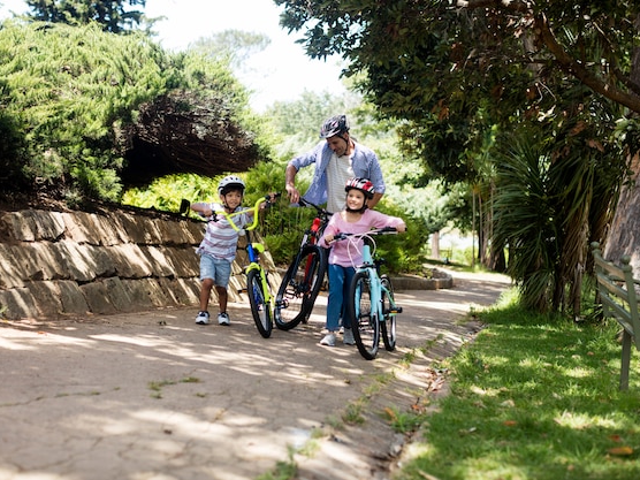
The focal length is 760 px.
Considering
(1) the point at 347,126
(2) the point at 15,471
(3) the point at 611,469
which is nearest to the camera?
(2) the point at 15,471

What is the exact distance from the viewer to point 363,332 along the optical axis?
7.65m

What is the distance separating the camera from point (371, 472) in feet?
11.5

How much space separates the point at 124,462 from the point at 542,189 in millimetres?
8345

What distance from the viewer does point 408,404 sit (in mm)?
5018

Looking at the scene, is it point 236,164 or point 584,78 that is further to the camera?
point 236,164

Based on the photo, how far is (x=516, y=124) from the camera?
9.47 metres

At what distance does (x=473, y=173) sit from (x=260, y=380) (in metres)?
10.8

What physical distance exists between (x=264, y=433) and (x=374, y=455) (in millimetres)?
559

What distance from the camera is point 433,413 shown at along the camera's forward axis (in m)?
4.57

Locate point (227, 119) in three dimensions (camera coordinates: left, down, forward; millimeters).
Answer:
(1271, -1657, 10447)

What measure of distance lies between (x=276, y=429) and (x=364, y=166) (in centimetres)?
390

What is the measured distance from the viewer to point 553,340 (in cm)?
843

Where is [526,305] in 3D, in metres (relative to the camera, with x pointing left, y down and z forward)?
(-2.87, 0.91, 10.59)

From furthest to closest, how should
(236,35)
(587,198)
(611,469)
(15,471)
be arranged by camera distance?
(236,35) → (587,198) → (611,469) → (15,471)

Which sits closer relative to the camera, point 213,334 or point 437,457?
point 437,457

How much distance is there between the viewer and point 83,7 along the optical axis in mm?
22032

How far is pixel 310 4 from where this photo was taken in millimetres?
10554

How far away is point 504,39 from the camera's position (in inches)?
323

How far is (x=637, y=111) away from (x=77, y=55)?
657cm

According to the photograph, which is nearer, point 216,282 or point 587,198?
point 216,282

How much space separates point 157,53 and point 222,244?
3803 mm

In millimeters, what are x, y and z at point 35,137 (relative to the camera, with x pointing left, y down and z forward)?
(2885, -1037, 7706)
